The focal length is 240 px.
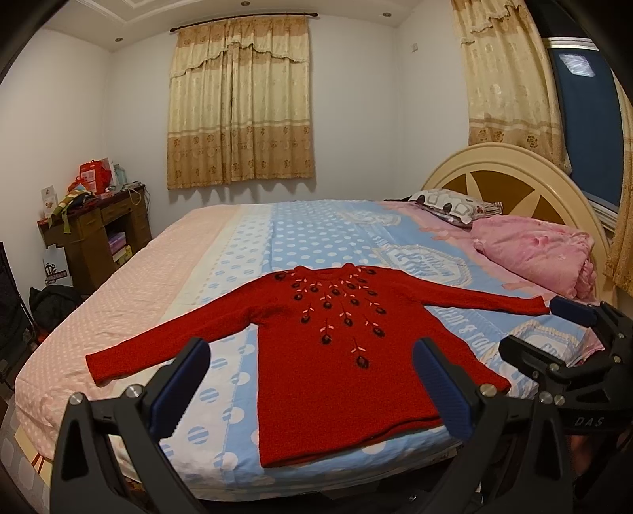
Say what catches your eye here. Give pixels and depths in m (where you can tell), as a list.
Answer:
- red knit sweater (336, 356): 0.376 m
- wooden desk (94, 233)
- patterned pillow (451, 205): 1.175 m
- pink folded quilt (533, 253)
- bed (308, 237): 0.948 m
- headboard (514, 174)

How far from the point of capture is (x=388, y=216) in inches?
48.48

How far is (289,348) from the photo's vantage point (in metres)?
0.401

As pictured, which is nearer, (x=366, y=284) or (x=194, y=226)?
(x=366, y=284)

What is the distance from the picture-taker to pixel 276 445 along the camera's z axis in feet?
0.733

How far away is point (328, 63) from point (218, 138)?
1349 millimetres

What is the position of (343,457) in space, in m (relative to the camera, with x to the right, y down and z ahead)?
(0.039, 0.214, 0.215)

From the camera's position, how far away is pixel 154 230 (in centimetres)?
227.7

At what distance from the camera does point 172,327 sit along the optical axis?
44.0cm

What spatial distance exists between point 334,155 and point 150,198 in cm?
199.1

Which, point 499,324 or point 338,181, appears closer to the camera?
point 499,324

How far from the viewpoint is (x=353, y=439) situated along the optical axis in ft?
0.744

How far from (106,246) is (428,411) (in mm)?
2160

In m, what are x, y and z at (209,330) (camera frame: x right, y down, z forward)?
(-0.195, 0.117, 0.437)

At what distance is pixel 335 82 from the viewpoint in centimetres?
186.9

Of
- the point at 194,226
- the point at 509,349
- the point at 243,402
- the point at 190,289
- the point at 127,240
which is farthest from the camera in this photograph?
the point at 127,240

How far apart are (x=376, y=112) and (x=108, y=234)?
283.8 centimetres

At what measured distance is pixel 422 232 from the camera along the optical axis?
1.016 metres
